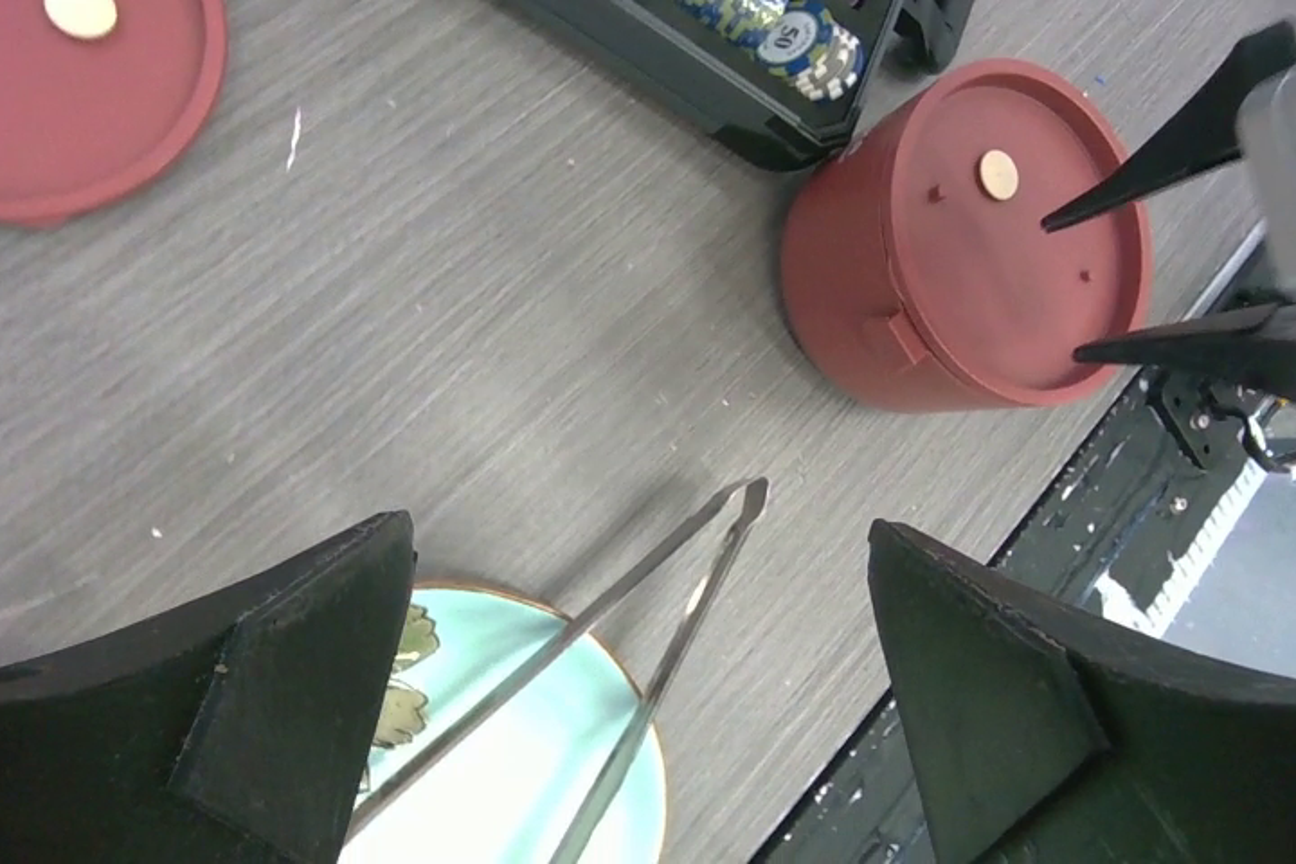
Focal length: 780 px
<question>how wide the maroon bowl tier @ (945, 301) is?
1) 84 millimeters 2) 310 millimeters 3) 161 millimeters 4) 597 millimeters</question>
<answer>3</answer>
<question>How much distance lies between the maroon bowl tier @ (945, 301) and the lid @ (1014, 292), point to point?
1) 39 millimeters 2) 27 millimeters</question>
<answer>1</answer>
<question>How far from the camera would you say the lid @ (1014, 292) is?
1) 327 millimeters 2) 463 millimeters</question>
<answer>1</answer>
